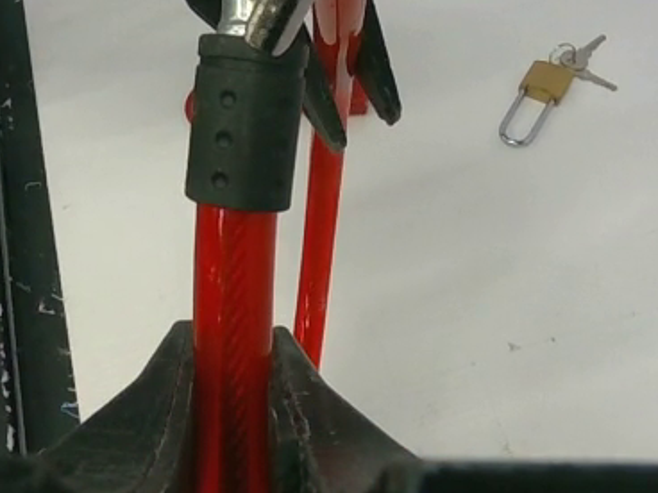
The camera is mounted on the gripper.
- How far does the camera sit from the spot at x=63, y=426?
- 43.0 cm, roughly.
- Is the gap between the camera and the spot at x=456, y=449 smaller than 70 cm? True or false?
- true
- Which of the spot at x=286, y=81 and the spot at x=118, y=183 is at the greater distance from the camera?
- The spot at x=118, y=183 is further away.
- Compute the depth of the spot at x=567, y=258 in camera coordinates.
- Its depth is about 46.4 cm.
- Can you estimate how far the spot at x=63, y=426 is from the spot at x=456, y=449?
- My estimate is 24.2 cm.
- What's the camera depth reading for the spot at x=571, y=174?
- 49.5 cm, roughly.
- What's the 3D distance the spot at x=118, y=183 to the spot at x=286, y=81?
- 43.1 cm
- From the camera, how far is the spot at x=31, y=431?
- 43.0 cm or so.
